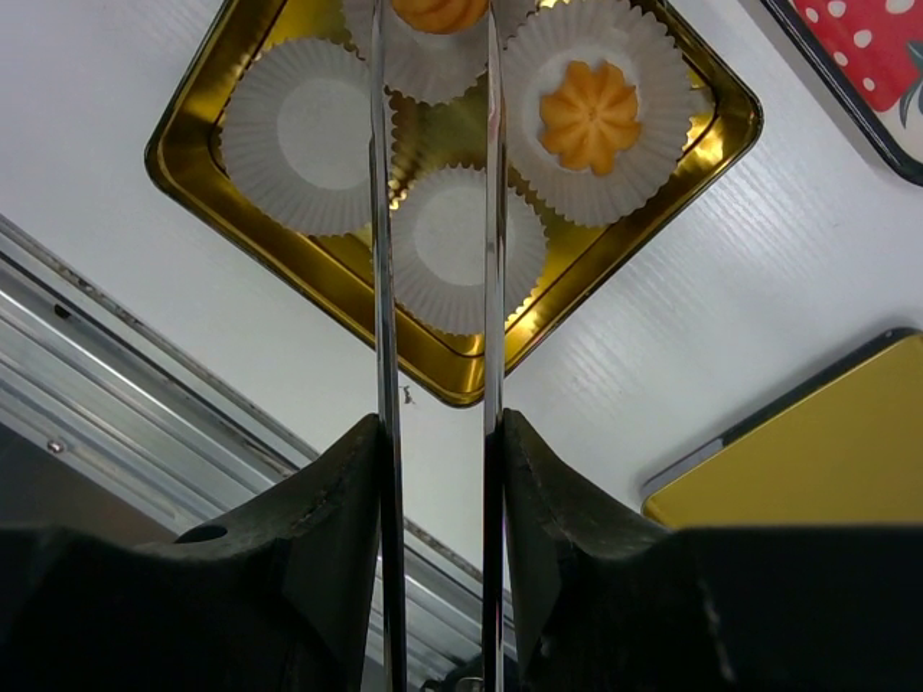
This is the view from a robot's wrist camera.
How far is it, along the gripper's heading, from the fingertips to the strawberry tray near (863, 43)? 15.4 cm.
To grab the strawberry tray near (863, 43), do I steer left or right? I'd say right.
